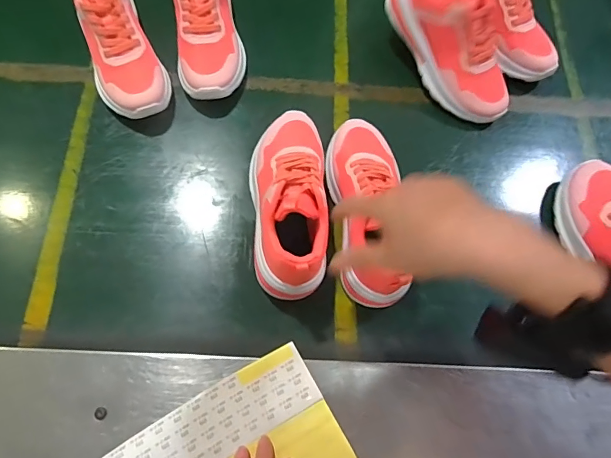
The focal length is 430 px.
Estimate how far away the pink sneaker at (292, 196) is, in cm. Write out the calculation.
Edge pixels: (285, 112), (296, 300)
True span across the view ≈ 22.0 cm
Span in the image = √((296 − 285)² + (300 − 112)²) = 188 px
Depth = focal length × true span / span in the image = 430 × 22.0 / 188 = 50.3 cm
